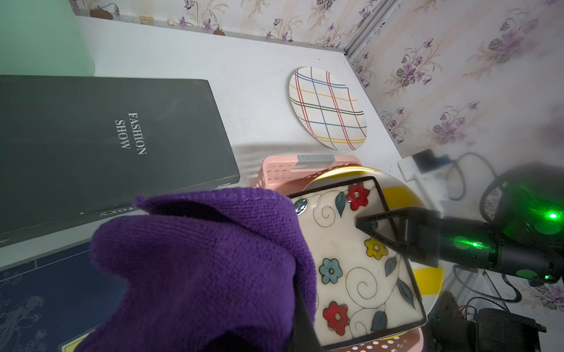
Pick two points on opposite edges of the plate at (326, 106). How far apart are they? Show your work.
Actual size ≈ 25.6 cm
Opposite edges: (296, 70), (358, 147)
Size in the image = √((358 − 296)² + (147 − 70)²) = 99 px
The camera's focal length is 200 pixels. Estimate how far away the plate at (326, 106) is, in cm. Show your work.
Distance = focal length × actual size ÷ size in the image = 200 × 25.6 ÷ 99 = 51.7 cm
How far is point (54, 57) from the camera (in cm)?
24.7
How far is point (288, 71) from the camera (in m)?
0.529
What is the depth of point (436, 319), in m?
0.416
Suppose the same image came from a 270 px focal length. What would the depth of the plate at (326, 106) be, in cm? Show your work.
Distance = focal length × actual size ÷ size in the image = 270 × 25.6 ÷ 99 = 69.8 cm
